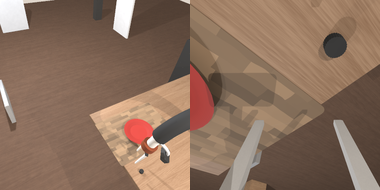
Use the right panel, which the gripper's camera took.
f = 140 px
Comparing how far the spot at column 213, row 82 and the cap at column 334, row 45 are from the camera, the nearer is the cap at column 334, row 45.
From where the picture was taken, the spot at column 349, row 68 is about sixteen centimetres away.
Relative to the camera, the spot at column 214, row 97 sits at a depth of twenty centimetres.
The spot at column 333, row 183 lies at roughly two hundred twenty-three centimetres from the camera.
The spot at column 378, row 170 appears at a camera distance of one hundred eighty-three centimetres.
